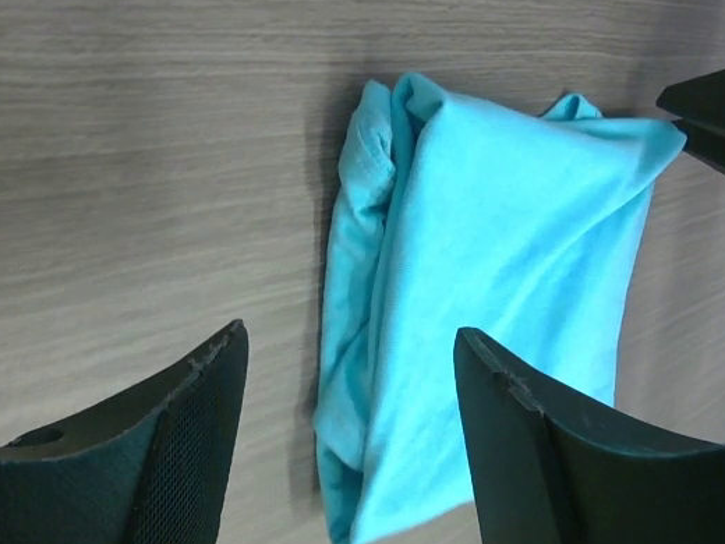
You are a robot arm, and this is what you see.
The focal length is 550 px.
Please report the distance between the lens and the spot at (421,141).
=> 21.0 cm.
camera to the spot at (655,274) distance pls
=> 43.4 cm.
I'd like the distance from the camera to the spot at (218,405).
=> 11.4 cm.
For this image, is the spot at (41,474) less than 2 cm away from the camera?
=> No.
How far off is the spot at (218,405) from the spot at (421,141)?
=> 13.4 cm.
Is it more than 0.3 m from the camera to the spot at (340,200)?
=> No.
